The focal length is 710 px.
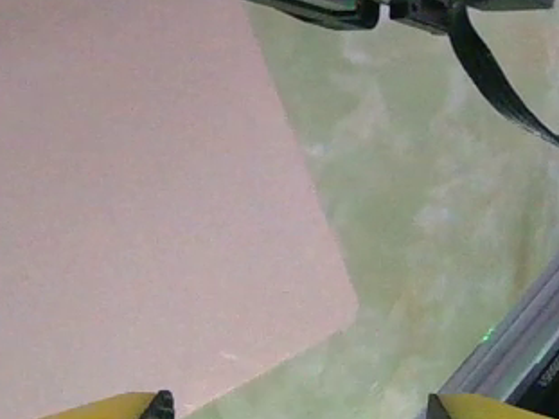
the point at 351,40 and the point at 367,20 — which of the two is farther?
the point at 351,40

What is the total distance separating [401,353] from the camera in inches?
13.36

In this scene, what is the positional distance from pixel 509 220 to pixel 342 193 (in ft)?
0.378

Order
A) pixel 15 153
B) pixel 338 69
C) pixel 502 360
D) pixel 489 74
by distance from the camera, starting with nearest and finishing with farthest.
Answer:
1. pixel 15 153
2. pixel 489 74
3. pixel 338 69
4. pixel 502 360

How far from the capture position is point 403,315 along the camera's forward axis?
0.337 meters

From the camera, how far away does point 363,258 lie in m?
0.317

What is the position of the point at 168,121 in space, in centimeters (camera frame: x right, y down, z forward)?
(-2.5, -2.0, 16.0)

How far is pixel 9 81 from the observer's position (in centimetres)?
13.9

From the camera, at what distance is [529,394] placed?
399 millimetres

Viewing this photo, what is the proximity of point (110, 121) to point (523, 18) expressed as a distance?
0.273 m

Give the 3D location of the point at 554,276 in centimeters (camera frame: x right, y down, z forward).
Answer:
(15.6, 3.7, 40.0)

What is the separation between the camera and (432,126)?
32.9 centimetres

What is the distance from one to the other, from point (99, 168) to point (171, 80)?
0.026 m

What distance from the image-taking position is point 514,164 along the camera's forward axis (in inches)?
14.44

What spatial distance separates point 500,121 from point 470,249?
67 mm

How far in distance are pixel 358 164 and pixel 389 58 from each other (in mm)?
49

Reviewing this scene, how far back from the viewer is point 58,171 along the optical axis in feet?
0.481

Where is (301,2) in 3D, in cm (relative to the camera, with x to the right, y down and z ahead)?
(0.6, -5.5, 18.3)

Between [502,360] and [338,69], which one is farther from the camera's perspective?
[502,360]

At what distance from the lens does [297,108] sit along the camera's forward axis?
0.938 feet

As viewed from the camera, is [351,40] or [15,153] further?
[351,40]

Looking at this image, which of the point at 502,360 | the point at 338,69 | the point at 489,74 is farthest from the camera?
the point at 502,360

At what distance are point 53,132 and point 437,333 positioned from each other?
253mm
